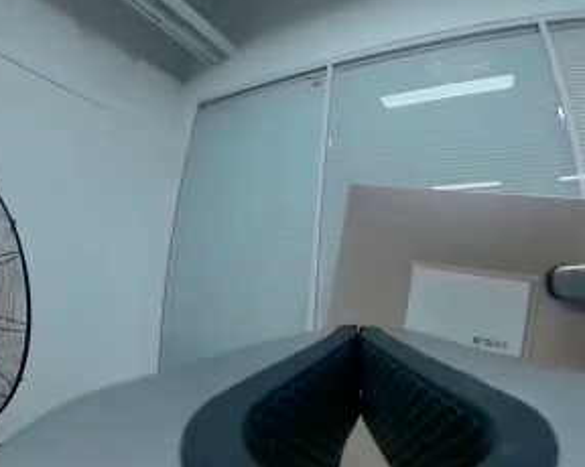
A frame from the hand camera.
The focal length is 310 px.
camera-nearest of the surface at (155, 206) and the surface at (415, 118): surface at (415, 118)
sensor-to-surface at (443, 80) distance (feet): 3.9
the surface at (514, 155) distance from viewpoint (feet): 3.2
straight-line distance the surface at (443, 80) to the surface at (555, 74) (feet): 1.7
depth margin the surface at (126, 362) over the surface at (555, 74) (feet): 3.4
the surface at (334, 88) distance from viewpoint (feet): 5.1
